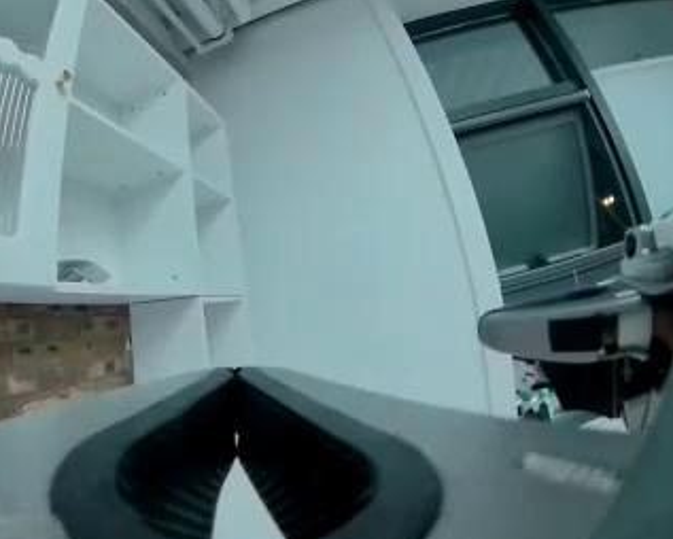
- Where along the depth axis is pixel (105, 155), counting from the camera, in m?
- Pixel (105, 155) sits about 0.524 m away.
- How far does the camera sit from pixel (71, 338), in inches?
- About 23.4 in from the camera.
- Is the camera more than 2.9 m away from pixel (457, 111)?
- No
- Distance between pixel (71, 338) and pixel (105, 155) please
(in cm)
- That's roughly 45.3 cm.
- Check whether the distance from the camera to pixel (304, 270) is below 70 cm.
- No
